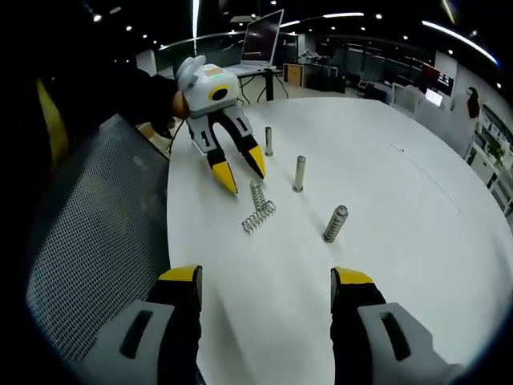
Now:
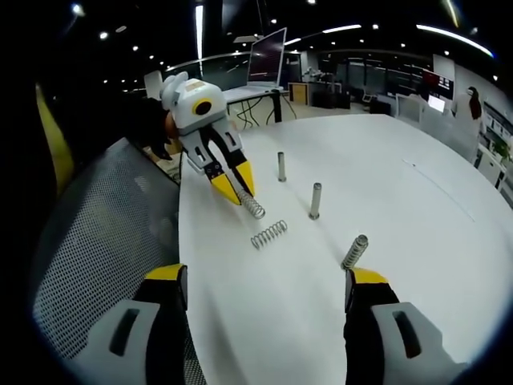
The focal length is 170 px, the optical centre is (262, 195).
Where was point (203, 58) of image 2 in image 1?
[198, 36]
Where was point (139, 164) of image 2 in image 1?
[131, 140]
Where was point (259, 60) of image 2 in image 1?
[254, 40]
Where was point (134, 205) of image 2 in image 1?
[125, 180]
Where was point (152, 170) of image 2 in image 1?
[144, 146]
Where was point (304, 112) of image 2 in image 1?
[298, 93]
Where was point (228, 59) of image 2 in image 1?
[223, 38]
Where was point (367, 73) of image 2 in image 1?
[365, 60]
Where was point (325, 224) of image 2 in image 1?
[308, 197]
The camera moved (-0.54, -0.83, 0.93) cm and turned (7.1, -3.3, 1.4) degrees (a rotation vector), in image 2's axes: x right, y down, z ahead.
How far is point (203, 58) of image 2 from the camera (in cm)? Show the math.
Same point in image 1: (198, 36)
Lens distortion: too large to triangulate
Depth ~ 371.2 cm
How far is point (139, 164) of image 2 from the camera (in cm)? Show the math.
Same point in image 1: (131, 140)
Lens distortion: too large to triangulate
Depth ~ 26.1 cm
